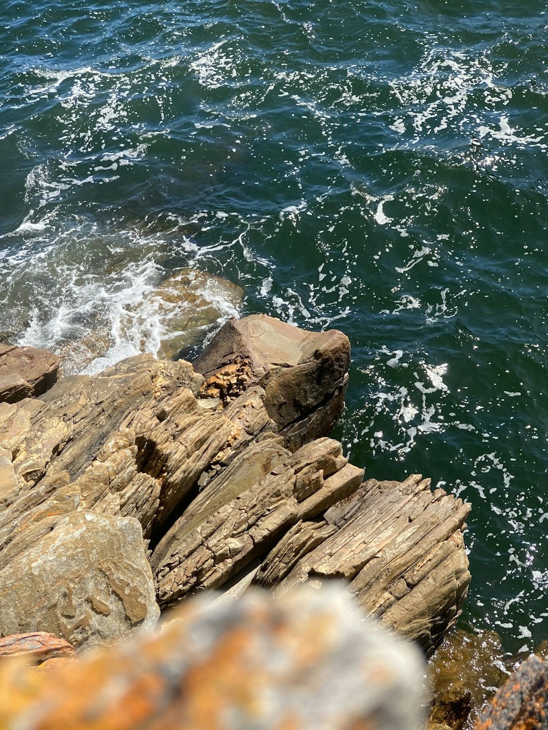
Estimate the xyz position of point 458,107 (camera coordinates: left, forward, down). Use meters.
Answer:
(-8.77, 30.41, -12.24)

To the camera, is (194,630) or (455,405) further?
(455,405)

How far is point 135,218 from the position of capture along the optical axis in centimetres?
2759

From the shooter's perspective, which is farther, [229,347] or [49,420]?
[229,347]

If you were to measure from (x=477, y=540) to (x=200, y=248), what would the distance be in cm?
1542

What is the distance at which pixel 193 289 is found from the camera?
24.2 meters

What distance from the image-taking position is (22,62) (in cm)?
3762

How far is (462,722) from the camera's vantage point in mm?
13148

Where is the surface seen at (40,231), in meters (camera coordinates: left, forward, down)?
(9.92, 27.20, -5.66)

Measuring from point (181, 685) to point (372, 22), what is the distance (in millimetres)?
39496

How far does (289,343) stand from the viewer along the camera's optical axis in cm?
1894

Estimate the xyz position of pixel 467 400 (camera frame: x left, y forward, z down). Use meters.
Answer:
(-6.12, 20.25, 1.13)

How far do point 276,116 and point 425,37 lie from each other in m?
10.0

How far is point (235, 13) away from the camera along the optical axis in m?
38.1

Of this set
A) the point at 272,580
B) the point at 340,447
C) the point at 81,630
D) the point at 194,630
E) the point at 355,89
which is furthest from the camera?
the point at 355,89

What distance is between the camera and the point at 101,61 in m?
36.8

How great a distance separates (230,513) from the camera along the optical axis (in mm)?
13562

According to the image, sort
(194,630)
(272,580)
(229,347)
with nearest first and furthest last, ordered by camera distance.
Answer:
(194,630) → (272,580) → (229,347)

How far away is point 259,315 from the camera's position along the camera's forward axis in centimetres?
2002

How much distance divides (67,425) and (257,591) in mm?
5869

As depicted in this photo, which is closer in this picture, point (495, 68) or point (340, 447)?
point (340, 447)

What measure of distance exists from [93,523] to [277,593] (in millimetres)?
3818

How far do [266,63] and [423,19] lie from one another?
934 cm
